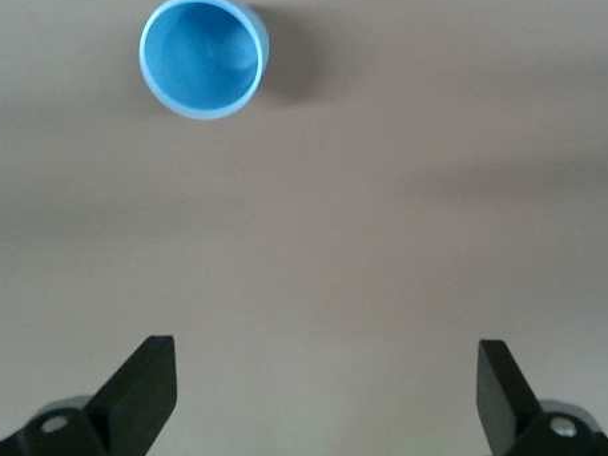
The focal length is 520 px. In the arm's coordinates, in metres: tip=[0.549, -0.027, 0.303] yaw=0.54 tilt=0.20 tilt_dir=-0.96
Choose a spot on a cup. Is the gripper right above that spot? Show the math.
Cup: at (204, 41)
Spot straight below the gripper: (344, 123)
Offset right in the image ≈ -0.112 m
Offset up in the image ≈ 0.073 m
Image right, in the arm's axes = (cos(yaw), sin(yaw)) = (cos(0.54), sin(0.54)) = (0.858, 0.514)
Image up, in the arm's axes = (-sin(yaw), cos(yaw)) = (-0.514, 0.858)
Move = offset right * image right + offset up * image up = -0.112 * (0.858, 0.514) + 0.073 * (-0.514, 0.858) = (-0.134, 0.005) m
Goal = tip + move = (0.549, -0.027) + (-0.134, 0.005) = (0.415, -0.022) m
Distance to move = sqrt((-0.134)^2 + 0.005^2) = 0.134 m
Lined up (within 0.02 m)? 0.134 >= 0.02, so no
